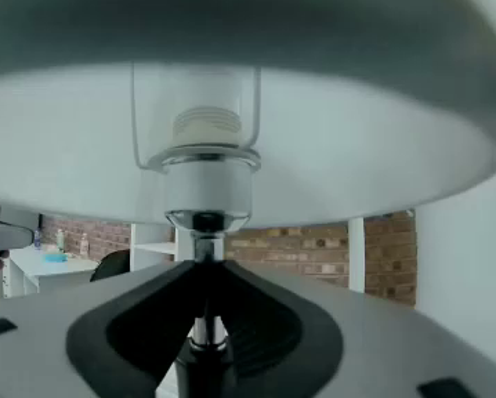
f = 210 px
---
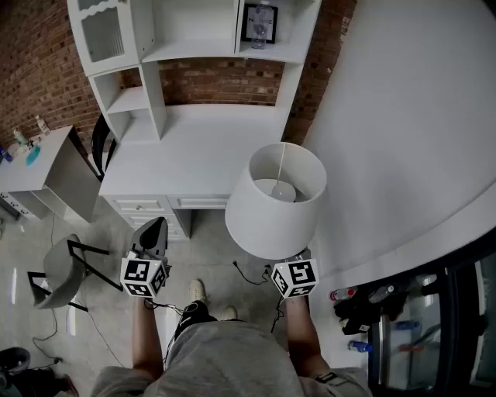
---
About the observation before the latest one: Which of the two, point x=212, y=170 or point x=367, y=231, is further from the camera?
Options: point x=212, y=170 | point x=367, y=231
point x=367, y=231
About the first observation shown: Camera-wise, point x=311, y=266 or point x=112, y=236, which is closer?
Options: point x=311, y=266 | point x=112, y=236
point x=311, y=266
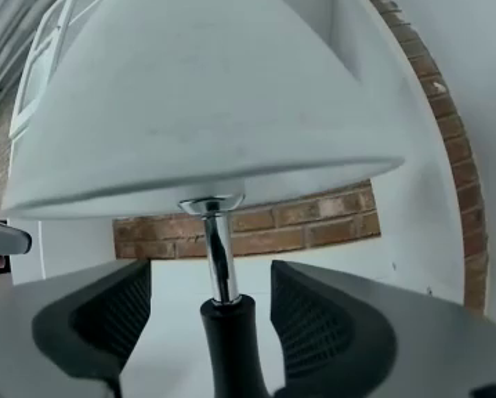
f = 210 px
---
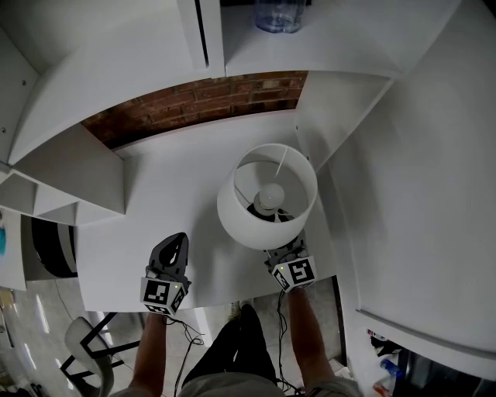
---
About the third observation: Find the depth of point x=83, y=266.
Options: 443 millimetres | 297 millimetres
443 millimetres
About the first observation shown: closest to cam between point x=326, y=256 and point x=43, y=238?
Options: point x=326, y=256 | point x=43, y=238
point x=326, y=256
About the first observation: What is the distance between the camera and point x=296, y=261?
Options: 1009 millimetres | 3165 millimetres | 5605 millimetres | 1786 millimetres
1009 millimetres
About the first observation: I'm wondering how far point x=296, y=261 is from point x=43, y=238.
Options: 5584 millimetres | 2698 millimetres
2698 millimetres
